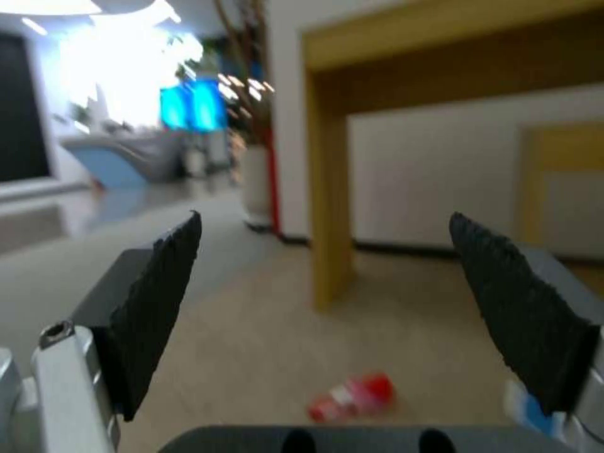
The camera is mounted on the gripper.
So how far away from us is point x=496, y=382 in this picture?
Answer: About 77.8 centimetres from the camera.
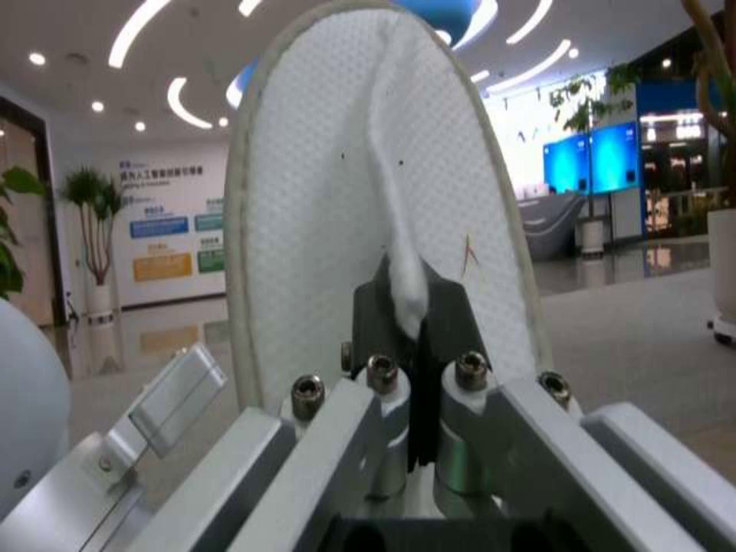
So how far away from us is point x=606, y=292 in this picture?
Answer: About 327.8 centimetres from the camera.
